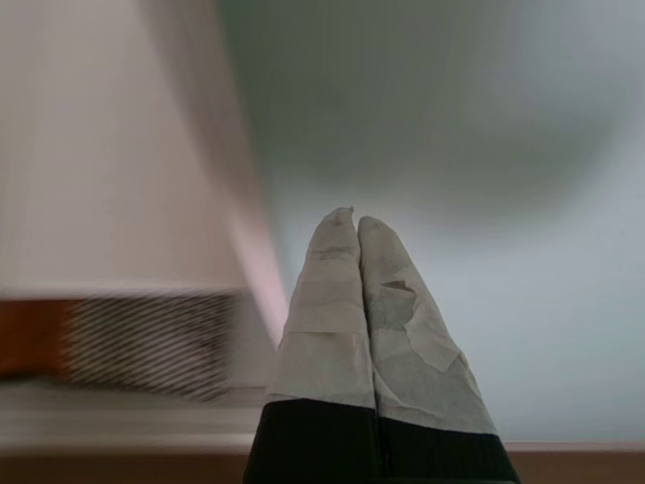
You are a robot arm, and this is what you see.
The estimated depth of the point at (72, 44) from the camera is 58 cm.
The estimated depth of the point at (78, 226) from the camera is 48 cm.
The estimated depth of the point at (112, 29) from the camera is 59 cm.
The estimated depth of the point at (244, 331) from the camera is 83 cm.
The estimated depth of the point at (70, 465) from the camera is 87 cm.
